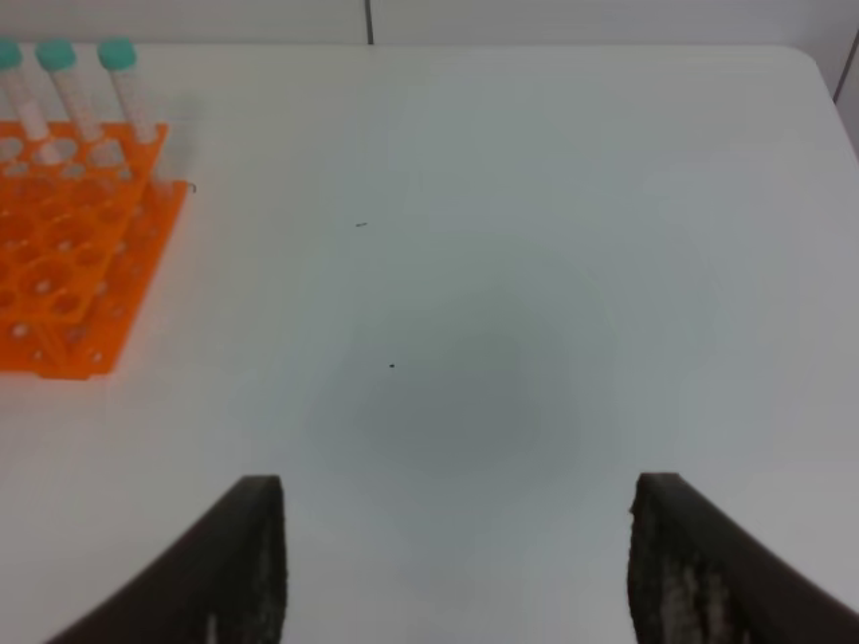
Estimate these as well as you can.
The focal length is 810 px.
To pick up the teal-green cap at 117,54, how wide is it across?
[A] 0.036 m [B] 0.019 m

B

